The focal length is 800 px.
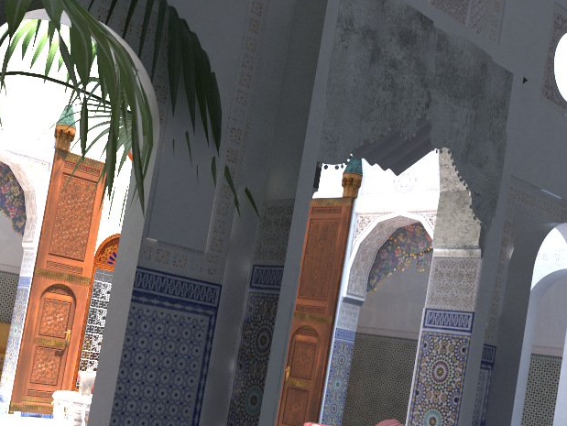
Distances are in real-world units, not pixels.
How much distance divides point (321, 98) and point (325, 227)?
15.6 ft

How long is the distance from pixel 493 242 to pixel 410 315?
6196 mm

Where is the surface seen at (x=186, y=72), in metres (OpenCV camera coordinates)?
(-0.34, -0.49, 2.86)

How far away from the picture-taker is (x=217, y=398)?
120 inches

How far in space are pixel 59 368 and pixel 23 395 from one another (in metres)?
0.43

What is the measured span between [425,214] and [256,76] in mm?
4069

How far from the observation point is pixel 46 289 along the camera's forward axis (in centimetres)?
737

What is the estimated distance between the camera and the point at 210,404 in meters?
3.02

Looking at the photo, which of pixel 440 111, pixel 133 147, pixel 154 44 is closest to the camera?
pixel 133 147

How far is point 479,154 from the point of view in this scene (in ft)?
12.0

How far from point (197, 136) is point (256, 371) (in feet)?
2.97

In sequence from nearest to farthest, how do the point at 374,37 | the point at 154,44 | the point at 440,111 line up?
the point at 154,44 < the point at 374,37 < the point at 440,111

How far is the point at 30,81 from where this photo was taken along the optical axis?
7427 mm

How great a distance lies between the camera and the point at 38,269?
7322 mm

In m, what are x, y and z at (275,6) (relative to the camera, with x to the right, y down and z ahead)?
(-0.04, -0.81, 3.29)

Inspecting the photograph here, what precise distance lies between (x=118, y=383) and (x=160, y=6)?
1.32 m

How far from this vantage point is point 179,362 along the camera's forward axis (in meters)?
2.92

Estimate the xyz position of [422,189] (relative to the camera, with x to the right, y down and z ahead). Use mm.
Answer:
(1196, -194, 7092)

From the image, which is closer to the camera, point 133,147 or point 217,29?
point 133,147

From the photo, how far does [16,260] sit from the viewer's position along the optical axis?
961 cm

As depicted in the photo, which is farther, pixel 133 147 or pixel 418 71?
pixel 418 71

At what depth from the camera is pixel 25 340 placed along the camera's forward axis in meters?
7.20

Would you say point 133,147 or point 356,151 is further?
point 356,151
